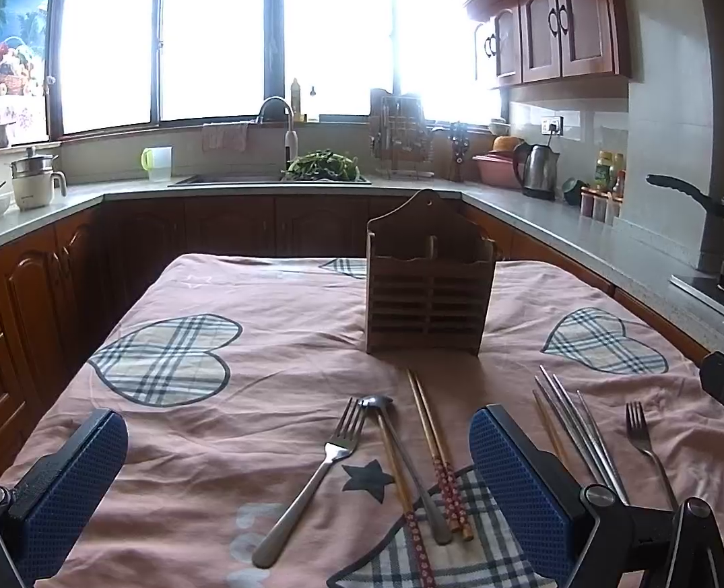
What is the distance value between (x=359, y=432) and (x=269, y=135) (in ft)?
5.994

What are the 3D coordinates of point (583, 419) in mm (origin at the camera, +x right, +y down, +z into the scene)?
(229, 125, 366)

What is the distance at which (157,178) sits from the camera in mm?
1693

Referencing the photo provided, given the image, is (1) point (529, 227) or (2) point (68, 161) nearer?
(1) point (529, 227)

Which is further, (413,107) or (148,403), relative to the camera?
(413,107)

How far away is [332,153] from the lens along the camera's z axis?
1.766m

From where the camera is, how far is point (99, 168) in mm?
1837

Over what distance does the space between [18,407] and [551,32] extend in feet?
6.962

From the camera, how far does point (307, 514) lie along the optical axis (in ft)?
0.858

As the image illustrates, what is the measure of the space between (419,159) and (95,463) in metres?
1.929

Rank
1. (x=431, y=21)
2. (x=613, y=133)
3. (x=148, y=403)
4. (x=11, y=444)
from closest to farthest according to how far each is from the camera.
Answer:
1. (x=148, y=403)
2. (x=11, y=444)
3. (x=613, y=133)
4. (x=431, y=21)

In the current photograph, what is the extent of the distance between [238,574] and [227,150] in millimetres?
1984

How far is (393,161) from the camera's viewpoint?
6.069ft

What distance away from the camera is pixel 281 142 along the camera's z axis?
6.233ft

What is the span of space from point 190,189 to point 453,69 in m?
1.595

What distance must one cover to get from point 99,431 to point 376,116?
190.6 cm

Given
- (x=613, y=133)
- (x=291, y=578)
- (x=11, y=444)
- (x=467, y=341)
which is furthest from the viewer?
(x=613, y=133)

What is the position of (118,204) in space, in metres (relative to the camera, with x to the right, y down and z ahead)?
(-0.940, -0.355, 1.397)

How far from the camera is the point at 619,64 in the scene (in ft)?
2.880

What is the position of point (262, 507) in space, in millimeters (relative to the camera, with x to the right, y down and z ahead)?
(-65, 152, 261)

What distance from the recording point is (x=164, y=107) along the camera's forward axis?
1954 millimetres

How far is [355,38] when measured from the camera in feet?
6.424

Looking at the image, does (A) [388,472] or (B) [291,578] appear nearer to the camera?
(B) [291,578]
